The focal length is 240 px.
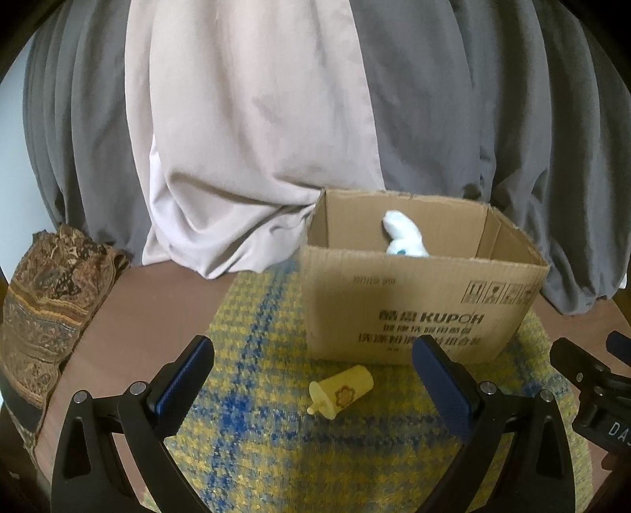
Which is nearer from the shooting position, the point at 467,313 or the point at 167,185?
the point at 467,313

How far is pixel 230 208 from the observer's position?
15.54 inches

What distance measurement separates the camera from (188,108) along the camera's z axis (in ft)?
0.80

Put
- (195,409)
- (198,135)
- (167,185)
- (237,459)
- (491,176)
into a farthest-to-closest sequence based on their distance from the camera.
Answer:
(491,176) → (167,185) → (198,135) → (195,409) → (237,459)

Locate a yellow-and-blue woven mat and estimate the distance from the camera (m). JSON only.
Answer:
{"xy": [252, 379], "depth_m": 0.247}

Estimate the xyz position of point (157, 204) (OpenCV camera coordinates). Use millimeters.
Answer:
(-248, -100, 320)

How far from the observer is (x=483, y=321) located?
0.18m

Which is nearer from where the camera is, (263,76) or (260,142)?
(263,76)

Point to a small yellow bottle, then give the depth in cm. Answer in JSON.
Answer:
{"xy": [341, 391], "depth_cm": 20.0}

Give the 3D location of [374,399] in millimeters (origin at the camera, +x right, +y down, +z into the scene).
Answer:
(63, 136, 220)

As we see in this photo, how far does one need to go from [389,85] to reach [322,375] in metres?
0.44

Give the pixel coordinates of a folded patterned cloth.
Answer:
(47, 308)

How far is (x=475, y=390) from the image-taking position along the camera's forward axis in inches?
2.44

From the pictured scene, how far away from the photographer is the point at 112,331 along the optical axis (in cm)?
30.5

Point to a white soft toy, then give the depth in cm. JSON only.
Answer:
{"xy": [402, 233], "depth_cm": 26.7}

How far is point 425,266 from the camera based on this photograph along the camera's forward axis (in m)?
0.16

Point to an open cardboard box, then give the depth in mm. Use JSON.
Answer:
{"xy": [418, 312], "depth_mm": 192}

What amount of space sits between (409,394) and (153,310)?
40.3 centimetres

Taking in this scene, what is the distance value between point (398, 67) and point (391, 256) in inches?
13.21

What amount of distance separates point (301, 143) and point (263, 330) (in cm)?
28.3

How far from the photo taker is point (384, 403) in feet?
0.70

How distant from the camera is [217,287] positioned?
1.281 feet
